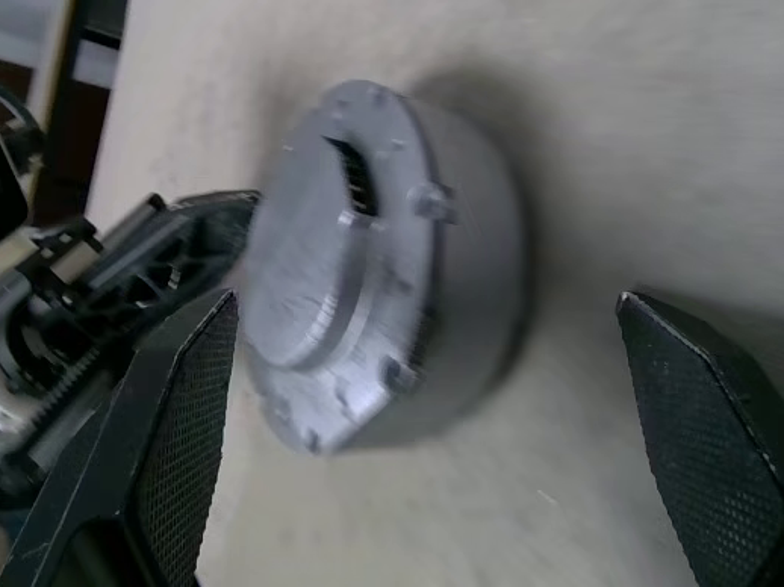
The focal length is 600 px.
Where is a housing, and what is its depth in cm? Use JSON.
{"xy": [382, 271], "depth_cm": 10.8}
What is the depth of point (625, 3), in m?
0.108
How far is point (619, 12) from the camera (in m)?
0.109
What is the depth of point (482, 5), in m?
0.144
